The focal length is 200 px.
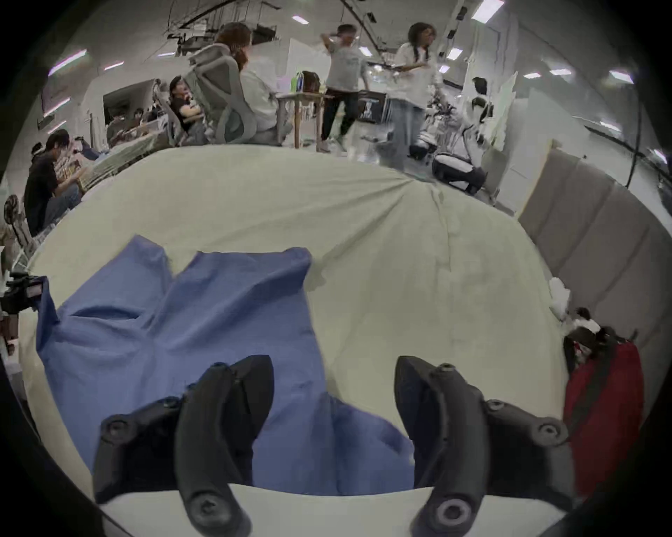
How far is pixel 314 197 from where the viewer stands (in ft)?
1.299

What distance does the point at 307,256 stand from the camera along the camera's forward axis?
26.3 cm

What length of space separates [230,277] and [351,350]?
16.7 cm

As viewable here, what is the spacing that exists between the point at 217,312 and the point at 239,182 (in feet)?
1.213

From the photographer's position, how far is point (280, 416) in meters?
0.128

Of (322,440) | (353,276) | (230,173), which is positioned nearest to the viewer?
(322,440)

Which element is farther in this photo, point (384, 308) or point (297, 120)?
point (297, 120)

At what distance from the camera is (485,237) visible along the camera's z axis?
15.31 inches

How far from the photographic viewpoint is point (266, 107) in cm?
89.1

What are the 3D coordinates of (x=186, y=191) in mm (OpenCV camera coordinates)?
(-375, -193, 382)

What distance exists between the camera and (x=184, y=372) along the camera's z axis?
0.140 metres

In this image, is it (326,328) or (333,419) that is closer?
(333,419)

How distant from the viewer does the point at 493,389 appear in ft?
0.515

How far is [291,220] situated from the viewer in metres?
0.327

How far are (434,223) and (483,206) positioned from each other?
35.0 cm

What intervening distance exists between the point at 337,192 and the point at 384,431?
1.393ft

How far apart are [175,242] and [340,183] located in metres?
0.384

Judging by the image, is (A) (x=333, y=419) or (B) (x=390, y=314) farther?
(B) (x=390, y=314)

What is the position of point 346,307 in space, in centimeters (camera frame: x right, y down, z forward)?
(1.1, 4.4, 22.3)

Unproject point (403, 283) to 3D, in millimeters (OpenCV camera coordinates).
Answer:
(91, 20, 259)

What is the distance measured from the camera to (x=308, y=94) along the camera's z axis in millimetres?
1209

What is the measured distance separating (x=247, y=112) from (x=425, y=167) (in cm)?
260.1

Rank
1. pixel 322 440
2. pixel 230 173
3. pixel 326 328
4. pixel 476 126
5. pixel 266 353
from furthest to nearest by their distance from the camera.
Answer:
1. pixel 476 126
2. pixel 230 173
3. pixel 326 328
4. pixel 266 353
5. pixel 322 440
